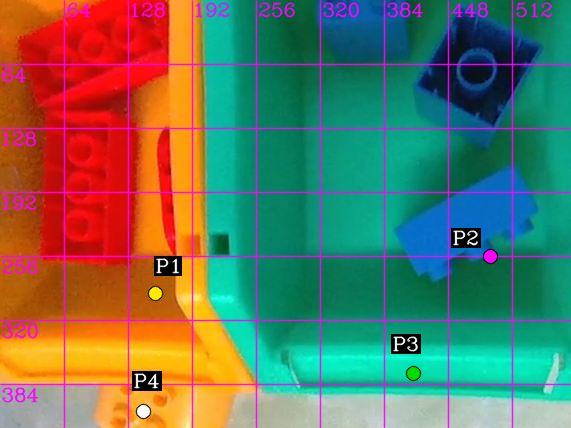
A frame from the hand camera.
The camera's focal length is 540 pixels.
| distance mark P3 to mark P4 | 121mm |
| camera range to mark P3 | 182mm |
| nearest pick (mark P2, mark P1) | mark P2 |
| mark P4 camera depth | 233mm |
